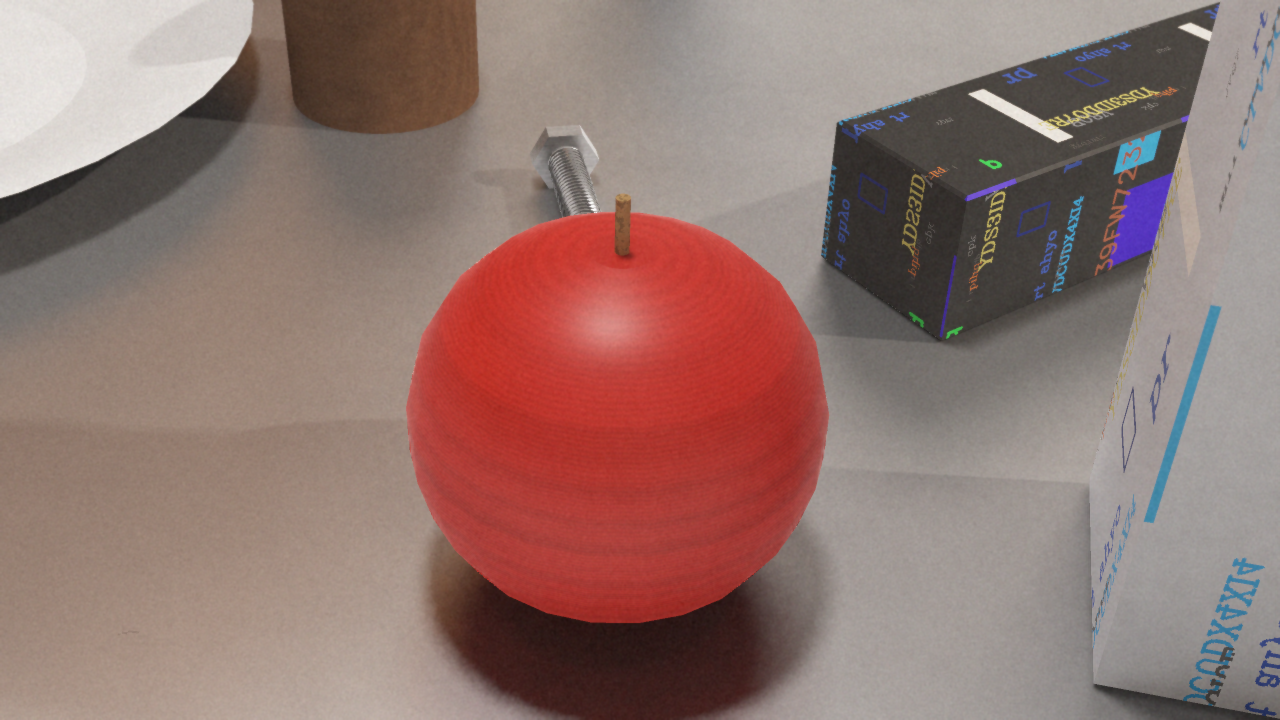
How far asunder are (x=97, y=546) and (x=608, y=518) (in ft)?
0.367

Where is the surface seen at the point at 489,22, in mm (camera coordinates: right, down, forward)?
(-49, -111, 484)

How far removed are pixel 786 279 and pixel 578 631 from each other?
0.128 m

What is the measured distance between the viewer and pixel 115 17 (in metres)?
0.458

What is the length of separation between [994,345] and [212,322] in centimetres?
18.2

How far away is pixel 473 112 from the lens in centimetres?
43.1

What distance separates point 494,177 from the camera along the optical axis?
1.314 ft

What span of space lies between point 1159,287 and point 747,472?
8.3 cm

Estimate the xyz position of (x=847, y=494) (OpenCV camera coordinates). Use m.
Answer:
(0.042, 0.027, 0.299)

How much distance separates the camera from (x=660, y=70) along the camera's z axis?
0.458 metres

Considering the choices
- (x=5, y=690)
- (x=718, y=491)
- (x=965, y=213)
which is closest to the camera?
(x=718, y=491)

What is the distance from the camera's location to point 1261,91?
201 mm

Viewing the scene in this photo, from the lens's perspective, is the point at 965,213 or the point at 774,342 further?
the point at 965,213

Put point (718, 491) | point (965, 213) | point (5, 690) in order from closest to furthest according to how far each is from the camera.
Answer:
point (718, 491) → point (5, 690) → point (965, 213)

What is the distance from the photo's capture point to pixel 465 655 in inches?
10.30

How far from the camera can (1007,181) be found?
12.87 inches

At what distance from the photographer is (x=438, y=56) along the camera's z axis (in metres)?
0.413

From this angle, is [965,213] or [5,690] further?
[965,213]

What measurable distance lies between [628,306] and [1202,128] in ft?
0.322

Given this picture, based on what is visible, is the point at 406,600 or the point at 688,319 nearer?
the point at 688,319

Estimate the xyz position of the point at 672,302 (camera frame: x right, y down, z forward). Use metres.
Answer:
(0.005, -0.009, 0.235)

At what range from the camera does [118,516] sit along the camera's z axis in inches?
11.34

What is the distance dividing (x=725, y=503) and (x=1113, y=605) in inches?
2.85
